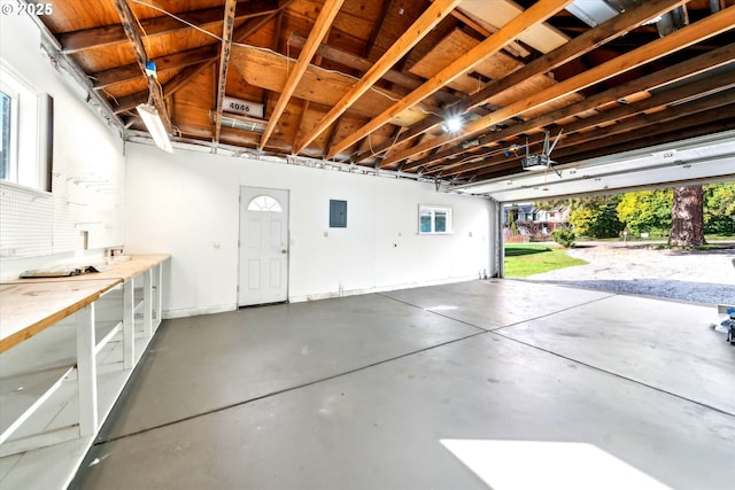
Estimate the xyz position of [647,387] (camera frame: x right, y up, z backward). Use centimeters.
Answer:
(240, -122, -233)

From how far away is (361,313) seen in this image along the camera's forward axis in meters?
4.46

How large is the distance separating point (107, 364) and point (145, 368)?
0.30 meters

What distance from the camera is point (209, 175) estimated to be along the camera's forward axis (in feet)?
14.3

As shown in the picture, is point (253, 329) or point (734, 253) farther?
point (734, 253)

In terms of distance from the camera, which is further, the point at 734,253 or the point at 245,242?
the point at 734,253

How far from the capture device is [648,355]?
9.73 feet

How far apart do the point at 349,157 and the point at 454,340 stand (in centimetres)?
395

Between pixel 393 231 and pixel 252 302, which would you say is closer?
pixel 252 302

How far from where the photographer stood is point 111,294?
3.24 m

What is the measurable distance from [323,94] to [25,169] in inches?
105

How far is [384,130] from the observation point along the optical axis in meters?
4.75

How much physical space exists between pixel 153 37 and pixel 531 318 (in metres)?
5.64

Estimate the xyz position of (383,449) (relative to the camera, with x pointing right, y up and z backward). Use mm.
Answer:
(94, -1238, -1644)

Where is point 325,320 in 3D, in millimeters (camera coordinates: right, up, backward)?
(-631, -1141, -4086)

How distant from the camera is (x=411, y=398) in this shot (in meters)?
2.15

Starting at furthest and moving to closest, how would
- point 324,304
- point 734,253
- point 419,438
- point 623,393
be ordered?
point 734,253 → point 324,304 → point 623,393 → point 419,438

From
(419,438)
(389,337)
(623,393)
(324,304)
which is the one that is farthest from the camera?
(324,304)

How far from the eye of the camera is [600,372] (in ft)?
8.48

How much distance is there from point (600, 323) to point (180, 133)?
6.93m

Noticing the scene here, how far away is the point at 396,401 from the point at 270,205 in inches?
154

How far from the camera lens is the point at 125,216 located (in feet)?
12.5

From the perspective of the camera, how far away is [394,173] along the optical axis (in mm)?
6312
